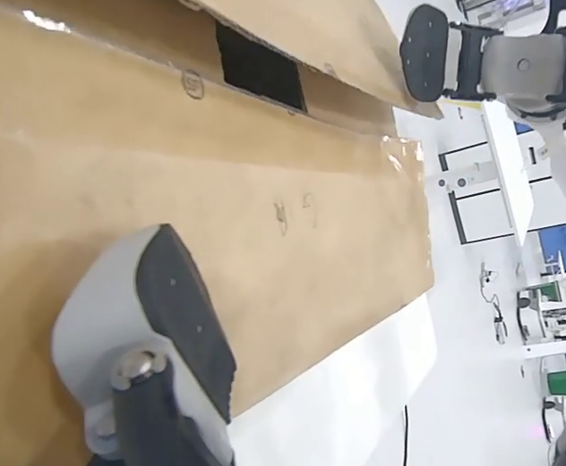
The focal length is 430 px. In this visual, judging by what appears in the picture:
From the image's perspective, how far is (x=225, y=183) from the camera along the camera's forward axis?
167 mm

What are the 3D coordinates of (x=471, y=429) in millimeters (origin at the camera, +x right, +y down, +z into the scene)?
(1220, 1313, 2603)

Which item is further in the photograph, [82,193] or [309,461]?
[309,461]

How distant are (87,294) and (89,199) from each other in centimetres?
3.7

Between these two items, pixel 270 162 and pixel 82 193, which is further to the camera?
pixel 270 162

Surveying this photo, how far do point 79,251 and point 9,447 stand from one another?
46 millimetres

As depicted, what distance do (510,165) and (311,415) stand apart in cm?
153.2

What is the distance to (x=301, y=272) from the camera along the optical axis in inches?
7.67

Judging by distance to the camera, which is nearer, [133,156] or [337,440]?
[133,156]

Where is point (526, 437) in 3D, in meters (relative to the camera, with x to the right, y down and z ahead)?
(2.282, 1.985, 3.645)

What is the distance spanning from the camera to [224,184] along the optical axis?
0.167m

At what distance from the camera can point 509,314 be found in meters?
3.809

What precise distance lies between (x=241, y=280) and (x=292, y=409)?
0.949ft

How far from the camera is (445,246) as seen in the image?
9.296ft

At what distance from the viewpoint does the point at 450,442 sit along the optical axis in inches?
90.66

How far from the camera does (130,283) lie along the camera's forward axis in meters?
0.098

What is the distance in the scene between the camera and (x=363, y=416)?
1.677 ft

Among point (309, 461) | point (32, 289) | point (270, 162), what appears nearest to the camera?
point (32, 289)

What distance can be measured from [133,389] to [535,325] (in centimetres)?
477.9

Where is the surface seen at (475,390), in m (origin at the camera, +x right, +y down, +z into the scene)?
(1.349, 1.131, 2.812)

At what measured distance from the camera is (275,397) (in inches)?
15.63

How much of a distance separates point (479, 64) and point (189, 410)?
0.938 feet

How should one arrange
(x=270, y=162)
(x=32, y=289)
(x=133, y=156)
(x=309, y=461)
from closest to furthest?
1. (x=32, y=289)
2. (x=133, y=156)
3. (x=270, y=162)
4. (x=309, y=461)
